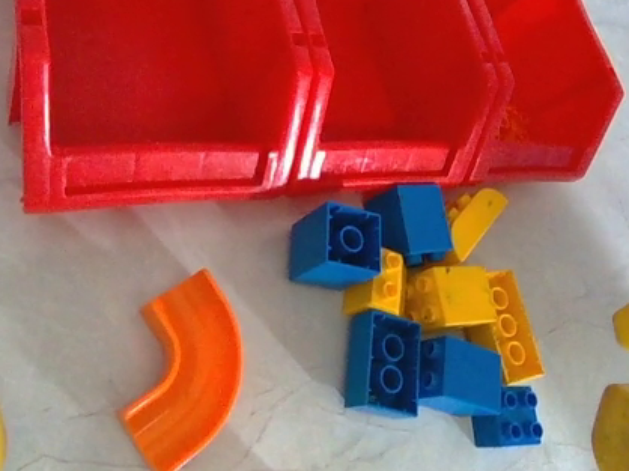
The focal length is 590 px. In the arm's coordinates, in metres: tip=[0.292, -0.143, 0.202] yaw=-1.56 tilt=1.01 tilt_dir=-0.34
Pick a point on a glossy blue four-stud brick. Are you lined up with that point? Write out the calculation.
Glossy blue four-stud brick: at (516, 426)
Going straight down, the gripper lands at: (80, 465)
Offset right in the image: about 0.222 m
Offset up in the image: about 0.021 m
Image right, in the arm's axes = (cos(yaw), sin(yaw)) = (cos(-1.56), sin(-1.56)) = (0.011, -1.000)
Image up, in the arm's axes = (-sin(yaw), cos(yaw)) = (1.000, 0.011)
Move = offset right * image right + offset up * image up = 0.222 * (0.011, -1.000) + 0.021 * (1.000, 0.011) = (0.023, -0.222) m
Goal = tip + move = (0.292, -0.143) + (0.023, -0.222) = (0.315, -0.365) m
Length of the move = sqrt(0.023^2 + (-0.222)^2) = 0.223 m
Lined up (within 0.02 m)? 0.223 >= 0.02, so no
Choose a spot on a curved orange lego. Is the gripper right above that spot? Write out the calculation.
Curved orange lego: at (172, 423)
Going straight down, the gripper lands at: (80, 465)
Offset right in the image: about 0.033 m
Offset up in the image: about 0.017 m
Image right, in the arm's axes = (cos(yaw), sin(yaw)) = (cos(-1.56), sin(-1.56)) = (0.011, -1.000)
Image up, in the arm's axes = (-sin(yaw), cos(yaw)) = (1.000, 0.011)
Move = offset right * image right + offset up * image up = 0.033 * (0.011, -1.000) + 0.017 * (1.000, 0.011) = (0.017, -0.033) m
Goal = tip + move = (0.292, -0.143) + (0.017, -0.033) = (0.309, -0.176) m
Length of the move = sqrt(0.017^2 + (-0.033)^2) = 0.037 m
Lined up (within 0.02 m)? 0.037 >= 0.02, so no
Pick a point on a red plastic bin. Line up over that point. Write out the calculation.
Red plastic bin: at (161, 82)
Going straight down, the gripper lands at: (80, 465)
Offset right in the image: about 0.013 m
Offset up in the image: about 0.188 m
Image right, in the arm's axes = (cos(yaw), sin(yaw)) = (cos(-1.56), sin(-1.56)) = (0.011, -1.000)
Image up, in the arm's axes = (-sin(yaw), cos(yaw)) = (1.000, 0.011)
Move = offset right * image right + offset up * image up = 0.013 * (0.011, -1.000) + 0.188 * (1.000, 0.011) = (0.188, -0.011) m
Goal = tip + move = (0.292, -0.143) + (0.188, -0.011) = (0.480, -0.154) m
Length of the move = sqrt(0.188^2 + (-0.011)^2) = 0.188 m
Lined up before moving (within 0.02 m)? 0.188 >= 0.02, so no
